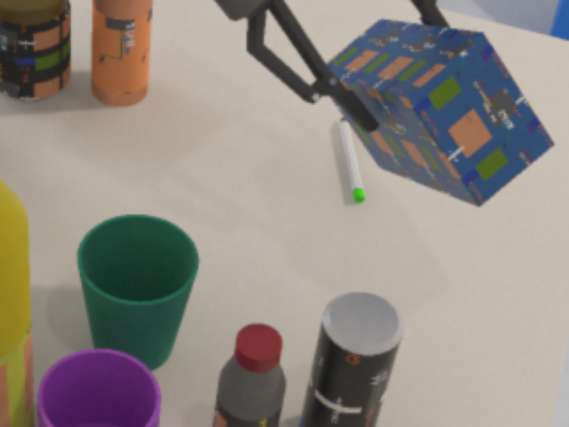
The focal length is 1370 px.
The estimated distance from the can seen at (350, 376) to pixel (52, 348) is 24.6 cm.
The estimated distance from the jar seen at (29, 32) to pixel (263, 413) is 42.8 cm.
The estimated distance from pixel (296, 372) to pixel (116, 93) is 32.2 cm.
The estimated distance from pixel (247, 220) to pixel (394, 62) is 26.5 cm.
The can seen at (350, 376) and the jar seen at (29, 32) differ in depth, and the closer of them is the can.
Pixel (4, 9) sits 113.1 cm from the camera.
Out of pixel (394, 62) and pixel (247, 220), closest to the camera is pixel (394, 62).
